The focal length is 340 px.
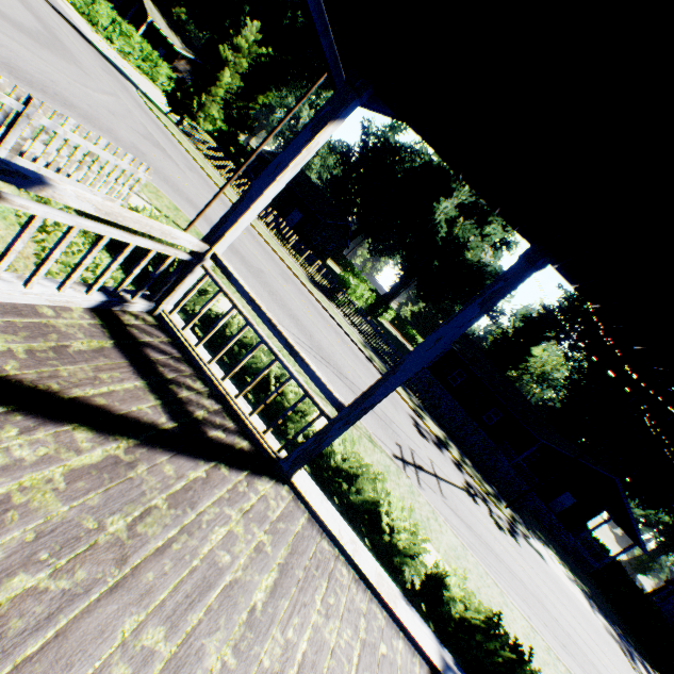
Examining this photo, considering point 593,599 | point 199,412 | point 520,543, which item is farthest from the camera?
point 593,599

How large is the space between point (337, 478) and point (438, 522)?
16.9 ft

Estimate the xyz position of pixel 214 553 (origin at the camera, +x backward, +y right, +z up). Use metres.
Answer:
(-2.52, -0.90, -1.60)

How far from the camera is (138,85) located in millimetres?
25875

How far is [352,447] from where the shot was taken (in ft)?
21.1

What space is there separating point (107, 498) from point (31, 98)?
20.5 ft

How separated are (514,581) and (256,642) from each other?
12.3 metres

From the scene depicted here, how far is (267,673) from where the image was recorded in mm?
2208

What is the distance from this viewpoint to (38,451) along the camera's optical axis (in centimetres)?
209

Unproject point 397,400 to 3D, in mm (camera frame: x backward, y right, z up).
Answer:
(-17270, 3084, -3244)

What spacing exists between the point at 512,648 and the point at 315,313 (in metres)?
13.4

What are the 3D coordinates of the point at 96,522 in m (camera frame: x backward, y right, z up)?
(-2.06, -1.46, -1.12)

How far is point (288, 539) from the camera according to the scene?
3.19 m

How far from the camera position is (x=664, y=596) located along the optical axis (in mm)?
36976

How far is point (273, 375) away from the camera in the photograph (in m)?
6.23

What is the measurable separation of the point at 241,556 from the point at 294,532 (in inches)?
29.5

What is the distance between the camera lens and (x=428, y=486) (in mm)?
11196

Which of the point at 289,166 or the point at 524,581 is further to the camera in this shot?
the point at 524,581

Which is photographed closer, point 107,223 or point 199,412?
point 199,412

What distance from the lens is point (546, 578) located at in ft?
48.6

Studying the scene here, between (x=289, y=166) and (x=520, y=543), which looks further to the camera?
(x=520, y=543)

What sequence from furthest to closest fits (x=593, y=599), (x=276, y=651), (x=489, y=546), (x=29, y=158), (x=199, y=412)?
(x=593, y=599) > (x=489, y=546) > (x=29, y=158) > (x=199, y=412) > (x=276, y=651)

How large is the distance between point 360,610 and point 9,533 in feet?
9.59
